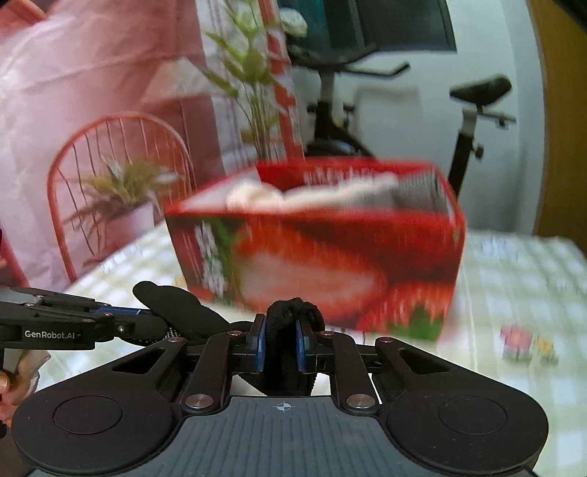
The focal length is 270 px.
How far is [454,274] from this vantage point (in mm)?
186

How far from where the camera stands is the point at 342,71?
96.5 cm

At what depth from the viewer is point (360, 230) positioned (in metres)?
0.204

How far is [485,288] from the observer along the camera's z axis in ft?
0.899

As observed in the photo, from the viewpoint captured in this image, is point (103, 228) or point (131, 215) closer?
point (103, 228)

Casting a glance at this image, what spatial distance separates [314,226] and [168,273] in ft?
0.970

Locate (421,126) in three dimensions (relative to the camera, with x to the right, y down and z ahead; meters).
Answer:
(0.629, -0.584, 1.009)

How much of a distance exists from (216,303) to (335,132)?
3.117ft

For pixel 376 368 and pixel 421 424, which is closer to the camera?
pixel 421 424

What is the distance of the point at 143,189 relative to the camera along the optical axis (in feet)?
2.035

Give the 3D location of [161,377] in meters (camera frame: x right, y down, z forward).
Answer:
(-0.032, 0.032, 0.063)

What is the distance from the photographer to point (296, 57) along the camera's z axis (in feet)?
2.839

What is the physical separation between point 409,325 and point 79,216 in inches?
26.21

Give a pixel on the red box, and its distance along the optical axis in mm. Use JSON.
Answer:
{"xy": [315, 242], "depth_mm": 227}

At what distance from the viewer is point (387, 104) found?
1.060 meters

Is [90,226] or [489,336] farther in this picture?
[90,226]

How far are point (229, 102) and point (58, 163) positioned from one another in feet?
1.744

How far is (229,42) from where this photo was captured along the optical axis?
66.1 centimetres
